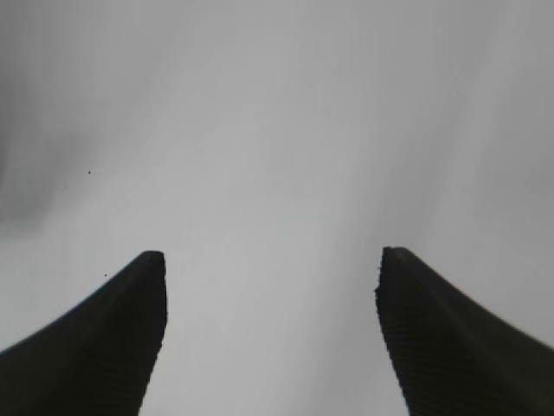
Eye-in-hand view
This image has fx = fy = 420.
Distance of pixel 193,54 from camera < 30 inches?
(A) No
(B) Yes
B
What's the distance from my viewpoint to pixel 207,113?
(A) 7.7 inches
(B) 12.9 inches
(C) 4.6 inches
B
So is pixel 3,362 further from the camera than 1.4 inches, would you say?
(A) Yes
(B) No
A
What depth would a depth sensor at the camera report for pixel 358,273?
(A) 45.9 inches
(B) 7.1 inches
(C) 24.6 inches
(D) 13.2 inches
D
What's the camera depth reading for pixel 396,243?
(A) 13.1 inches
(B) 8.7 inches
A
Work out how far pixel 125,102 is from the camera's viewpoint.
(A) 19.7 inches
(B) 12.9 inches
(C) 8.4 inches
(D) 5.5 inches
B
